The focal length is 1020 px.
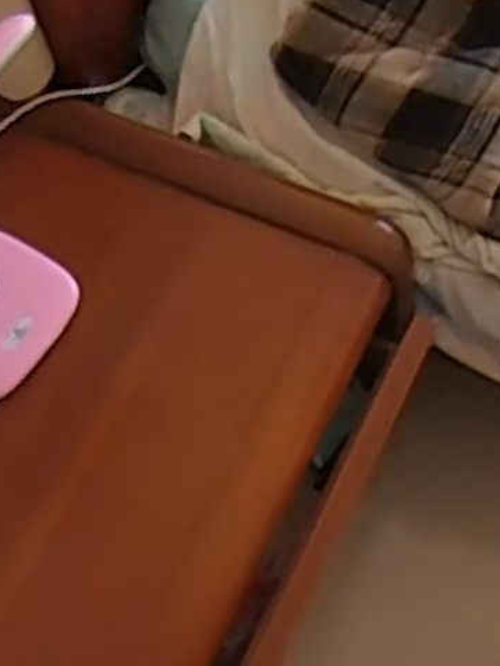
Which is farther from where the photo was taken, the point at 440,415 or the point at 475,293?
the point at 440,415

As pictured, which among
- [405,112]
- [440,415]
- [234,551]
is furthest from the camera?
[440,415]

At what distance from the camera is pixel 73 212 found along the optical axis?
955 millimetres

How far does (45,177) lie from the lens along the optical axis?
0.973m

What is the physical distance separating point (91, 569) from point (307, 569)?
0.634ft

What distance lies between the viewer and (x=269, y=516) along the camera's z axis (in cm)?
87.6

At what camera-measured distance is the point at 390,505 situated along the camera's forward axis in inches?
59.74

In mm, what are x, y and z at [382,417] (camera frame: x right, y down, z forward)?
(127, 81, 969)

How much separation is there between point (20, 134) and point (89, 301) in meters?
0.194

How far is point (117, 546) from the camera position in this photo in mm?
838

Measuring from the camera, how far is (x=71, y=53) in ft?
3.313

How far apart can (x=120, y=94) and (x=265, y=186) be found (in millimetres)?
232

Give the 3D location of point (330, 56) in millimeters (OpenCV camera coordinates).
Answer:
(74, -250, 955)

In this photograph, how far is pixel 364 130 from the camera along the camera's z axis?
95.8 cm

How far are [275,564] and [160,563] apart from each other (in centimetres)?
19.5

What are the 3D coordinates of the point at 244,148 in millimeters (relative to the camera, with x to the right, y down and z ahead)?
(-5, -176, 1003)

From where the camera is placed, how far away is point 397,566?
1.512 meters

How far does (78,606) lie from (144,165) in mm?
414

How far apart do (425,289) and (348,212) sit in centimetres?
12.0

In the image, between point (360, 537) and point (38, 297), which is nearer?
point (38, 297)

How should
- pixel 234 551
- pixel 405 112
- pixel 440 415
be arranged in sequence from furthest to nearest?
pixel 440 415 > pixel 405 112 > pixel 234 551

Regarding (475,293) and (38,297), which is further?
(475,293)

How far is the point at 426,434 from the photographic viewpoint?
1.470m
